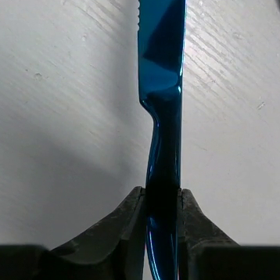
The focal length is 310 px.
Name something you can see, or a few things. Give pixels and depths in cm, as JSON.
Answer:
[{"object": "blue metal knife", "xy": [162, 87], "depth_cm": 13.6}]

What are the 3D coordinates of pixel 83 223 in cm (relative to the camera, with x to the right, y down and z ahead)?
(-3.7, 5.6, 20.7)

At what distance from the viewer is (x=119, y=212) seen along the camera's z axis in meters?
0.108

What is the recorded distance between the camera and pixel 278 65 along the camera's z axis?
0.659ft

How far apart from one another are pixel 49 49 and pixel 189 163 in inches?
4.36

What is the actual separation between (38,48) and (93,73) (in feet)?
0.106

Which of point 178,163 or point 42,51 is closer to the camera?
point 178,163

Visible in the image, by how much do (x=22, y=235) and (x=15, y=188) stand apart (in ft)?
0.108

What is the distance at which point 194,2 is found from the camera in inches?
7.34

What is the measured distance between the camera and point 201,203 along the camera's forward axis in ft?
0.706

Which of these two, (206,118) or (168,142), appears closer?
(168,142)

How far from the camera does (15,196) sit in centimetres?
19.8

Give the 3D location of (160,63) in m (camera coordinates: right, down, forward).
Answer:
(0.009, -0.032, 0.131)

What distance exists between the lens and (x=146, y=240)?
0.150m

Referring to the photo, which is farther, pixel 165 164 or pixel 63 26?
pixel 63 26

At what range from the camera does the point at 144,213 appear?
11.7 cm

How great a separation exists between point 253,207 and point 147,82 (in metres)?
0.141

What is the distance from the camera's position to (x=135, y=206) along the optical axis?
0.113m
